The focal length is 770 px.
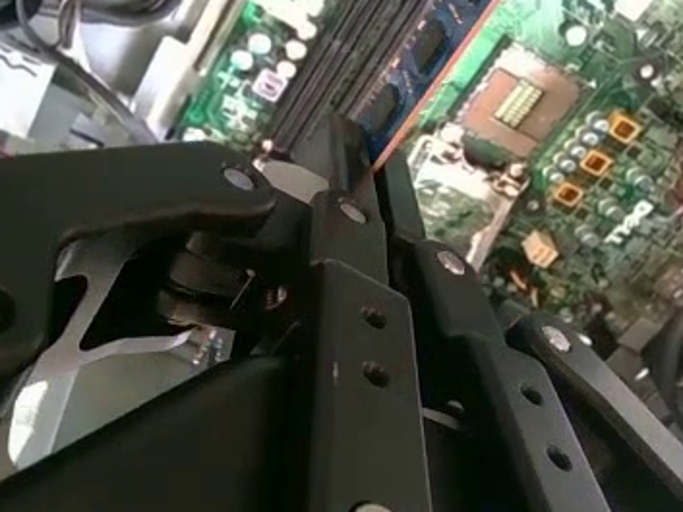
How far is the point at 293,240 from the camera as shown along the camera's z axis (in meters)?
0.12

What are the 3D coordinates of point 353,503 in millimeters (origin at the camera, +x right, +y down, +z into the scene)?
(1, 20, 66)

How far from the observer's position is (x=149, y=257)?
105mm

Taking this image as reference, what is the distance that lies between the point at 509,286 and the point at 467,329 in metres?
0.27

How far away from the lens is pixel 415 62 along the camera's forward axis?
0.15 m

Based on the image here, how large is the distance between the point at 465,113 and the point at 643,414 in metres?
0.22

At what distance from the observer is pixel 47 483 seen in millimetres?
62

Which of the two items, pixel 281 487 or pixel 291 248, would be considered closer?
pixel 281 487

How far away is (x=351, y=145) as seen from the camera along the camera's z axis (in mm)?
147

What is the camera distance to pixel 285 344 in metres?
0.10

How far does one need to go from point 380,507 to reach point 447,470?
0.066 feet

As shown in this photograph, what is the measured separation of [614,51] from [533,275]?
4.52 inches

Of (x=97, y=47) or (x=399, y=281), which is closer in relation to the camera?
(x=399, y=281)

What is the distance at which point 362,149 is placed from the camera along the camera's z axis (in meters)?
0.15

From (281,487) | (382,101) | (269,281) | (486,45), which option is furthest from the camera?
(486,45)

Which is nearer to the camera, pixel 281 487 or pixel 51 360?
pixel 281 487

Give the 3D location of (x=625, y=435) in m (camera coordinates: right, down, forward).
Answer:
(0.037, 0.023, 0.103)

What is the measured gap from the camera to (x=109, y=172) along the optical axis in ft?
0.31

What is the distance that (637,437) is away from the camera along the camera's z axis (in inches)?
4.04

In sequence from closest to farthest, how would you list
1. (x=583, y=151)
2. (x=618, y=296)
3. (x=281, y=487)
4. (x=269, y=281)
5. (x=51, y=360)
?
(x=281, y=487) → (x=51, y=360) → (x=269, y=281) → (x=583, y=151) → (x=618, y=296)

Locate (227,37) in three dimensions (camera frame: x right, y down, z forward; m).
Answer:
(-0.045, -0.086, 0.293)

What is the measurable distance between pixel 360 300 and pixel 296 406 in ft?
0.06

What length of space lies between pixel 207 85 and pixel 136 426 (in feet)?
0.82
